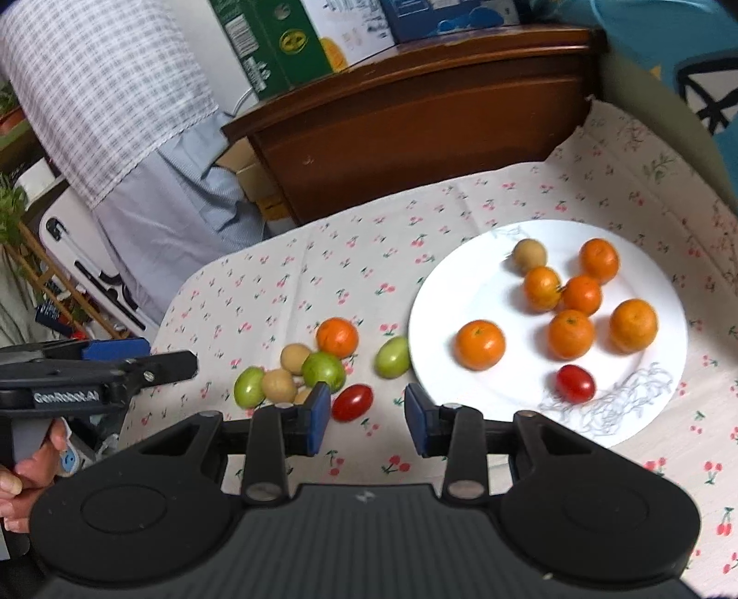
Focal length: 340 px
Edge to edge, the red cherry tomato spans 21 mm.
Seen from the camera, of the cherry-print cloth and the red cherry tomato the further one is the cherry-print cloth.
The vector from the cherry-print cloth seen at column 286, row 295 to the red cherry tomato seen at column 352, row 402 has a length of 169 mm.
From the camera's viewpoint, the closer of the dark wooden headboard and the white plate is the white plate.
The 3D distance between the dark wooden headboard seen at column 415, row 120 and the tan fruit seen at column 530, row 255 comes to 232 mm.
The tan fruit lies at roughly 237 mm from the camera.
